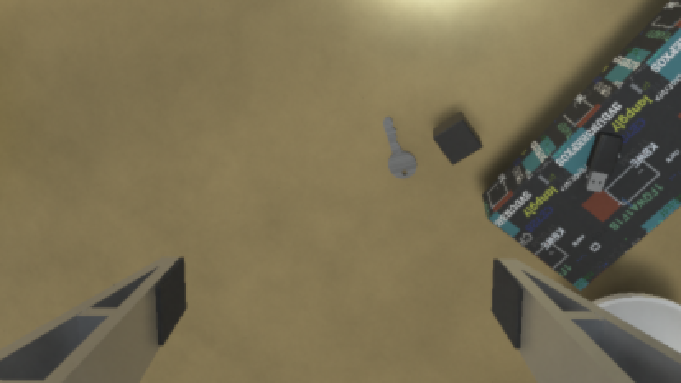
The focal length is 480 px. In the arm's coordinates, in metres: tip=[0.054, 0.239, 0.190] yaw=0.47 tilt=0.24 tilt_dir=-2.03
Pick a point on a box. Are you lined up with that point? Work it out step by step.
Box: at (662, 129)
Going straight down, the gripper lands at: (402, 94)
Offset right in the picture ≈ 0.148 m
Offset up in the picture ≈ -0.006 m
Picture right, in the arm's axes = (cos(yaw), sin(yaw)) = (cos(0.47), sin(0.47)) = (0.892, 0.453)
Picture up, in the arm's axes = (-sin(yaw), cos(yaw)) = (-0.453, 0.892)
Move = offset right × picture right + offset up × picture up = 0.148 × (0.892, 0.453) + (-0.006) × (-0.453, 0.892) = (0.135, 0.062) m
Target = tip + move = (0.054, 0.239) + (0.135, 0.062) = (0.189, 0.301) m
Distance to move = √(0.135² + 0.062²) = 0.149 m
Lined up (within 0.02 m)? 0.149 ≥ 0.02, so no
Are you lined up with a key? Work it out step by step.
Key: at (398, 155)
Going straight down, the gripper lands at: (402, 94)
Offset right in the picture ≈ -0.001 m
Offset up in the picture ≈ -0.044 m
Picture right, in the arm's axes = (cos(yaw), sin(yaw)) = (cos(0.47), sin(0.47)) = (0.892, 0.453)
Picture up, in the arm's axes = (-sin(yaw), cos(yaw)) = (-0.453, 0.892)
Move = offset right × picture right + offset up × picture up = -0.001 × (0.892, 0.453) + (-0.044) × (-0.453, 0.892) = (0.019, -0.040) m
Target = tip + move = (0.054, 0.239) + (0.019, -0.040) = (0.073, 0.199) m
Distance to move = √(0.019² + (-0.040)²) = 0.044 m
Lined up (within 0.02 m)? 0.044 ≥ 0.02, so no
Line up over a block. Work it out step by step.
Block: at (456, 138)
Going straight down, the gripper lands at: (402, 94)
Offset right in the picture ≈ 0.037 m
Offset up in the picture ≈ -0.023 m
Picture right, in the arm's axes = (cos(yaw), sin(yaw)) = (cos(0.47), sin(0.47)) = (0.892, 0.453)
Picture up, in the arm's axes = (-sin(yaw), cos(yaw)) = (-0.453, 0.892)
Move = offset right × picture right + offset up × picture up = 0.037 × (0.892, 0.453) + (-0.023) × (-0.453, 0.892) = (0.043, -0.004) m
Target = tip + move = (0.054, 0.239) + (0.043, -0.004) = (0.097, 0.235) m
Distance to move = √(0.043² + (-0.004)²) = 0.043 m
Lined up before moving (within 0.02 m)? 0.043 ≥ 0.02, so no
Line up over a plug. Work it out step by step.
Plug: at (602, 160)
Going straight down, the gripper lands at: (402, 94)
Offset right in the picture ≈ 0.117 m
Offset up in the picture ≈ -0.024 m
Picture right, in the arm's axes = (cos(yaw), sin(yaw)) = (cos(0.47), sin(0.47)) = (0.892, 0.453)
Picture up, in the arm's axes = (-sin(yaw), cos(yaw)) = (-0.453, 0.892)
Move = offset right × picture right + offset up × picture up = 0.117 × (0.892, 0.453) + (-0.024) × (-0.453, 0.892) = (0.115, 0.032) m
Target = tip + move = (0.054, 0.239) + (0.115, 0.032) = (0.169, 0.271) m
Distance to move = √(0.115² + 0.032²) = 0.119 m
Lined up before moving (within 0.02 m)? 0.119 ≥ 0.02, so no
